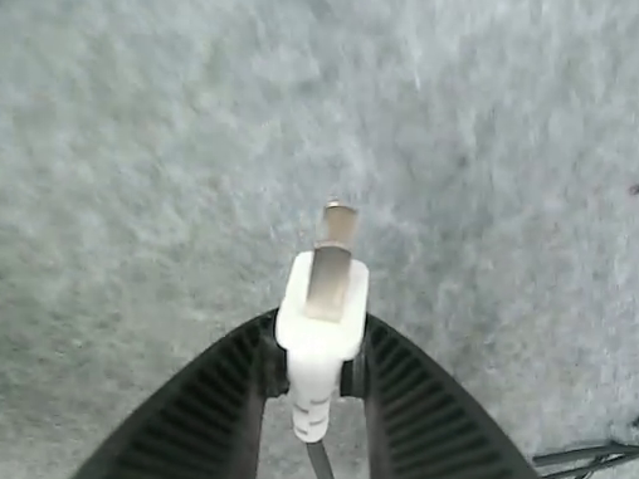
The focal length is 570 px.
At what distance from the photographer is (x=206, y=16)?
18.7 centimetres

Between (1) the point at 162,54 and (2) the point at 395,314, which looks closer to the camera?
(1) the point at 162,54

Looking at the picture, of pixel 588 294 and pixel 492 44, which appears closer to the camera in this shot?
pixel 492 44

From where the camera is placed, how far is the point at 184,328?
0.729 ft

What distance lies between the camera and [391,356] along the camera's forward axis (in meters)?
0.115

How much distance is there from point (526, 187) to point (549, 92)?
0.040 metres

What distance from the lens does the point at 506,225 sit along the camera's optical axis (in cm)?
24.0

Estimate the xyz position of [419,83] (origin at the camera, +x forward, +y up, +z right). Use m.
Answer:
(0.210, 0.058, 0.037)

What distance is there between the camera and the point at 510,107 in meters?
0.222

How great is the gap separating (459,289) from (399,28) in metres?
0.112

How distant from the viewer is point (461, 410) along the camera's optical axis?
0.096 m

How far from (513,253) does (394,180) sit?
6.8 cm

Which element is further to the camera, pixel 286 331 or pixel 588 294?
pixel 588 294

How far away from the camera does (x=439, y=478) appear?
8.2 centimetres

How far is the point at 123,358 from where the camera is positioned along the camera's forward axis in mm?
221

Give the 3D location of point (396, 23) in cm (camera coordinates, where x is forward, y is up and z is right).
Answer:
(20.1, 7.7, 2.8)

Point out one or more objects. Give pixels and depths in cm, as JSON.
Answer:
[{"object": "white plug", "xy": [320, 299], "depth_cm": 11.9}, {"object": "prongs", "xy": [335, 249], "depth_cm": 11.5}]

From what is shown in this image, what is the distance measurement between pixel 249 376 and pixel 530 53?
174 mm
